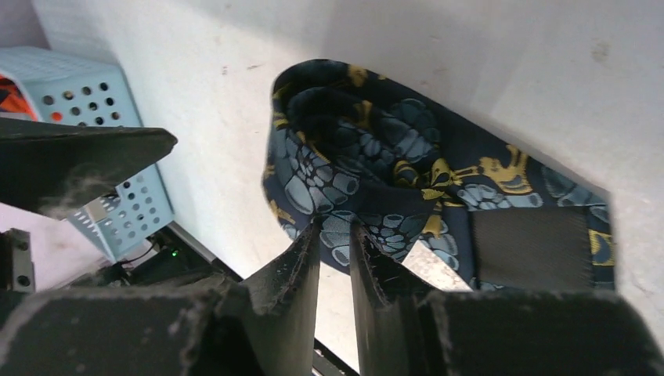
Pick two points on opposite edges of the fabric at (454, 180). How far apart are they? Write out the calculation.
Actual span ~ 13.6 cm
Edges: (267, 157), (600, 198)
Apparent span = sqrt((600 - 267)**2 + (198 - 157)**2) = 336 px
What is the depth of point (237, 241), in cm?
35.6
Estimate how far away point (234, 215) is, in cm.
33.2
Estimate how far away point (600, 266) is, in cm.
13.9
